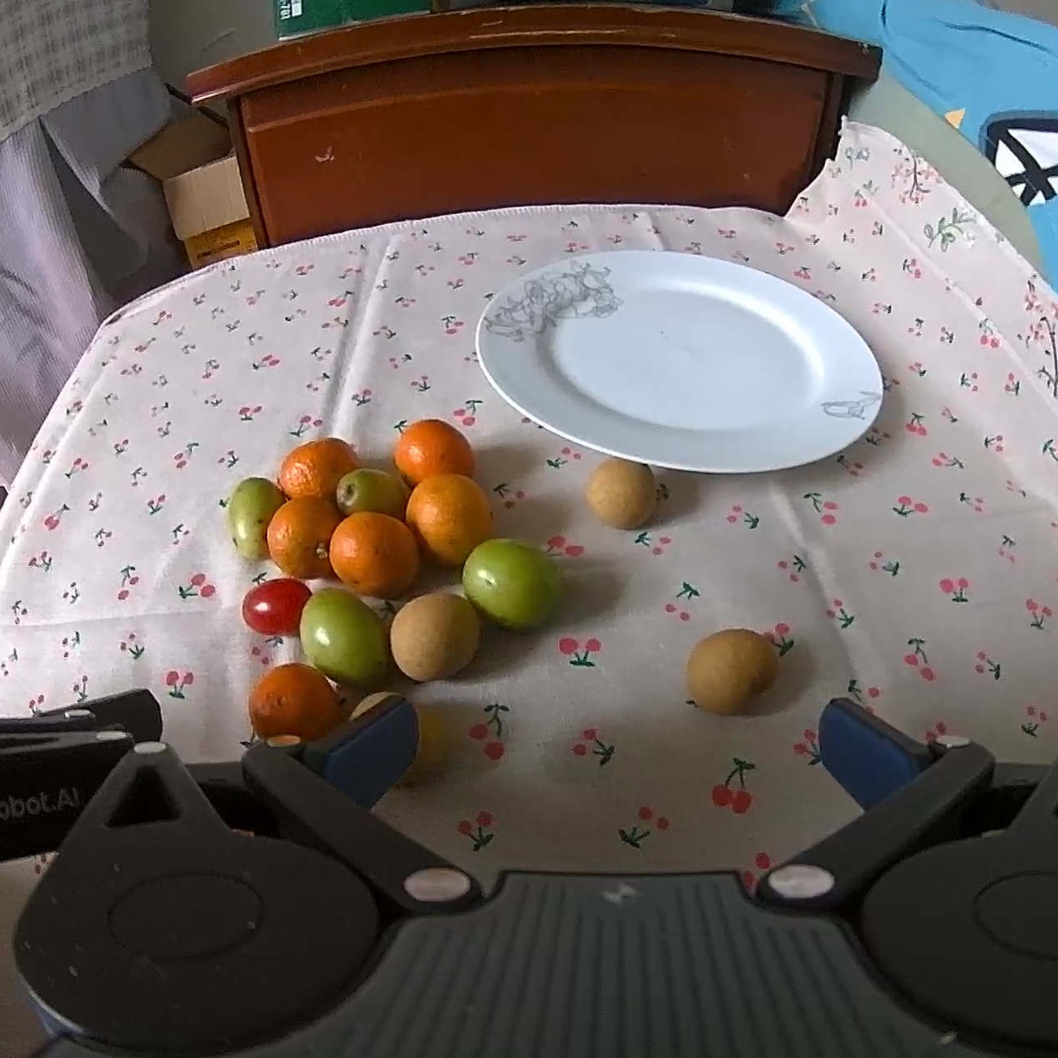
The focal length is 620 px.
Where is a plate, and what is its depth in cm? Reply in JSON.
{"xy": [843, 349], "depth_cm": 30.7}
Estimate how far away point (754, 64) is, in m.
0.329
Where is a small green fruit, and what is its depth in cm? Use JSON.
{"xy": [370, 492], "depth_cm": 21.5}
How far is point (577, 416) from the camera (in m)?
0.255
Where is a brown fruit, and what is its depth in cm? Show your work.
Position in the image: (434, 636)
Edge pixels: (416, 598), (454, 673)
Apparent span = √((454 − 416)² + (673 − 598)²) = 84 px
True span ≈ 2.7 cm
Distance = focal length × true span / apparent span = 620 × 2.7 / 84 = 19.9 cm
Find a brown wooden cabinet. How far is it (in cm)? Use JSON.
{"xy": [536, 125], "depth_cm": 35.7}
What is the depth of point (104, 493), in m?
0.239
